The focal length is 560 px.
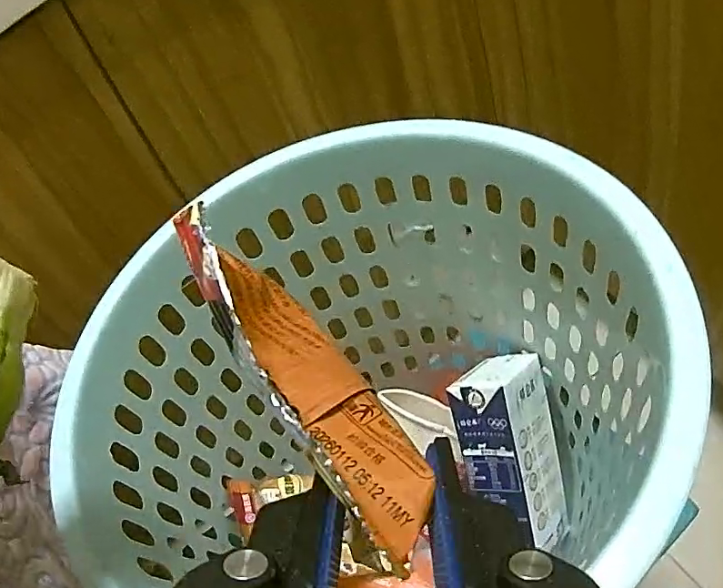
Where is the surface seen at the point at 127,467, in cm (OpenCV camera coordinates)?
(-11.5, 8.3, 24.9)

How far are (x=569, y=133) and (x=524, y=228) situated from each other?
0.489 m

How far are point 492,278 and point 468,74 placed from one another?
0.419 m

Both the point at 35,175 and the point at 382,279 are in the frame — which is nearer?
the point at 382,279

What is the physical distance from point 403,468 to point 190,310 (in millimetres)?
227

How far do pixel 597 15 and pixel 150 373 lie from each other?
1.787 feet

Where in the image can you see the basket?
(662, 315)

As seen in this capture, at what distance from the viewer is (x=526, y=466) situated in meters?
0.302

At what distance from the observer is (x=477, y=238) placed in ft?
0.987

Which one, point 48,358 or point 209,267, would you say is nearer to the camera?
point 209,267

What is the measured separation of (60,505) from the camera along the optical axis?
0.628 feet

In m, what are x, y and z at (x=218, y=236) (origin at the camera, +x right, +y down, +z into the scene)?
(-0.078, -0.032, 0.299)

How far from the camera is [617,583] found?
0.395 ft

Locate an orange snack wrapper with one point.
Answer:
(297,370)

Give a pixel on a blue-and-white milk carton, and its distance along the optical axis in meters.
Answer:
[507, 443], 0.300 meters

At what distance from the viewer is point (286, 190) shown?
0.990ft

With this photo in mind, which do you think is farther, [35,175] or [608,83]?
[608,83]

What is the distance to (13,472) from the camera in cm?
13.1

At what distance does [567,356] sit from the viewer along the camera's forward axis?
295mm

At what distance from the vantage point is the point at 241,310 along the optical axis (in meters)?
0.105
